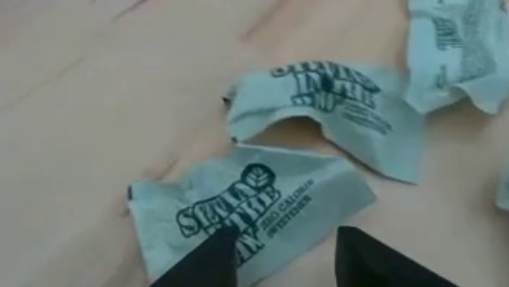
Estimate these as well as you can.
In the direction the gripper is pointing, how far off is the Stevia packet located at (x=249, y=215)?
about 11 mm
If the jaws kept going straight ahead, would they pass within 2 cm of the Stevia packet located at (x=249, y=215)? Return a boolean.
true
